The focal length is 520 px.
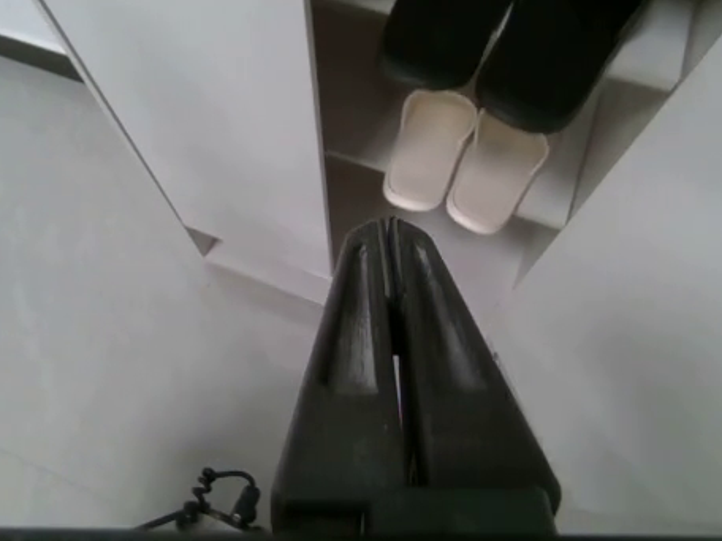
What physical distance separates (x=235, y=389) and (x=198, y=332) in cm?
12.4

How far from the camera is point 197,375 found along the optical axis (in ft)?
2.988

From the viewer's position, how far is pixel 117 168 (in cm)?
106.0

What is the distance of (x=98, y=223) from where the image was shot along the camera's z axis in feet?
3.356

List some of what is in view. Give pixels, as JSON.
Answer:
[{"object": "white slippers", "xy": [464, 147]}]

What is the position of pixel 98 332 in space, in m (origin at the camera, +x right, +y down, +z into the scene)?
(-0.479, 0.114, 0.935)

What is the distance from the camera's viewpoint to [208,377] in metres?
0.908

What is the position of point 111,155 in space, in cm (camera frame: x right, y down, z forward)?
(-52.1, -24.0, 106.6)

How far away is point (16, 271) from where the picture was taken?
0.994 meters

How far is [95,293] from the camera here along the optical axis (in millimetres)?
965

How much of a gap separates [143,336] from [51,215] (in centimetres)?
34.7

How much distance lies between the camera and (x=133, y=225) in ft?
3.337

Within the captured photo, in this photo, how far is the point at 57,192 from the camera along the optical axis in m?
1.057
